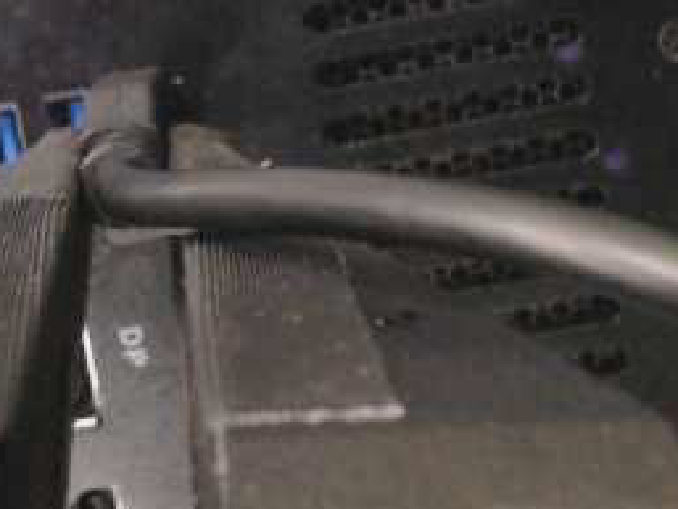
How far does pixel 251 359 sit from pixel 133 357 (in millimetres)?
89

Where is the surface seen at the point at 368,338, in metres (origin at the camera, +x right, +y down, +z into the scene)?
(0.002, 0.005, 0.111)

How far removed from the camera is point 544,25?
0.193 meters

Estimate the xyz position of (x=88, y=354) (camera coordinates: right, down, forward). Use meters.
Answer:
(-0.028, 0.011, 0.193)

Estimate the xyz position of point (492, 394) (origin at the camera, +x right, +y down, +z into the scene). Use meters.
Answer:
(0.009, 0.008, 0.102)

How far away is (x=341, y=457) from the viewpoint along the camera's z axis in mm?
94

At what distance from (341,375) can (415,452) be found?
0.011 metres

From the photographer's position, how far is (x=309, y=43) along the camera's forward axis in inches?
7.46

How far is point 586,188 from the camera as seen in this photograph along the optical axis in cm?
19.8

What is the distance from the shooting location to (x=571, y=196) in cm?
19.7

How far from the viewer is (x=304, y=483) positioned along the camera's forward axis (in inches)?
3.62

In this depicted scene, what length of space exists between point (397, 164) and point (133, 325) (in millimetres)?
35

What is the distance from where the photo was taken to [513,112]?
0.195m

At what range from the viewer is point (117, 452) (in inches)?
7.72

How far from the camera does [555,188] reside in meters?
0.197

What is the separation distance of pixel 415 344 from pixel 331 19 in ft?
0.283
